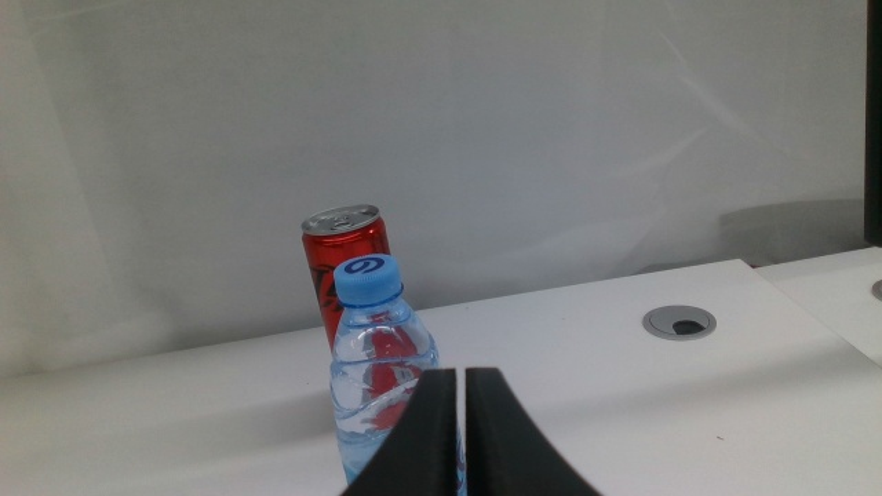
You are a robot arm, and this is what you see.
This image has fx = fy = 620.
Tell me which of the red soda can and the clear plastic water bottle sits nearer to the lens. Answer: the clear plastic water bottle
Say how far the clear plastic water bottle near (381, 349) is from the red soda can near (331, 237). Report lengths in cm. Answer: roughly 13.5 cm
